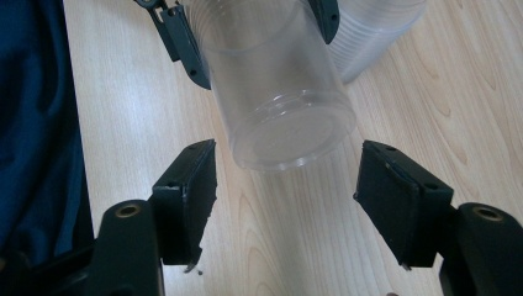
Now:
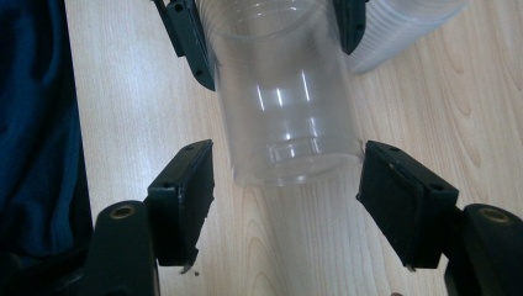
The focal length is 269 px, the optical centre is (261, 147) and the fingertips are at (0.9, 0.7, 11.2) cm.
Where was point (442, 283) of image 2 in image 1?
[437, 282]
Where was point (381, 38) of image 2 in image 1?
[356, 50]
